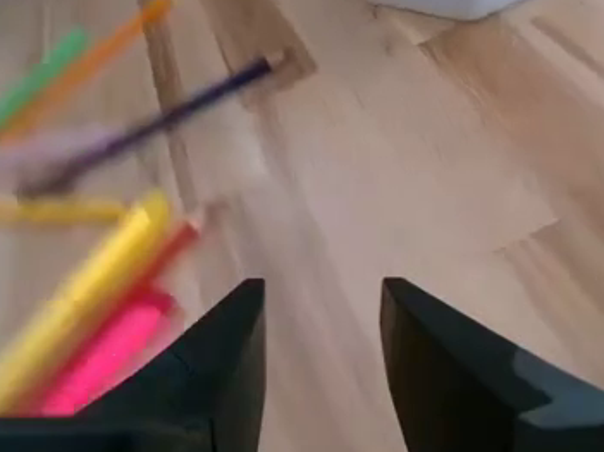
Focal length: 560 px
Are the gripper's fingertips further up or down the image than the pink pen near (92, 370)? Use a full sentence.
In the image, the gripper's fingertips appear further up.
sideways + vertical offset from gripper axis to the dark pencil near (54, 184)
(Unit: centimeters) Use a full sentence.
The sideways and vertical offset from the gripper's axis to the dark pencil near (54, 184) is 13.5 cm to the left and 4.3 cm down.
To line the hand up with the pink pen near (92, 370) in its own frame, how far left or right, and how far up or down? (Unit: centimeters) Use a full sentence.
Aligning the claw with the pink pen near (92, 370) in the gripper frame takes 7.9 cm to the left and 7.5 cm down.
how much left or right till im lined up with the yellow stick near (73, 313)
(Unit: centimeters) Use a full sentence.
Compared with the fingertips, the yellow stick near (73, 313) sits off to the side by 9.8 cm to the left.
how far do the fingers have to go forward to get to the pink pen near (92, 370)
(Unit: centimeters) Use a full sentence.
The forward offset of the pink pen near (92, 370) from the gripper's fingertips along the tool axis is 7.7 cm.
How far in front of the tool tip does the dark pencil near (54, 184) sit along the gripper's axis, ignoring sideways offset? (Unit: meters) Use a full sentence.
The gripper's remaining advance to be level with the dark pencil near (54, 184) is 0.200 m.
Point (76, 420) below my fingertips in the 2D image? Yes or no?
Yes.
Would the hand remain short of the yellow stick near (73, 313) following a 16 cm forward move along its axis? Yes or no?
no
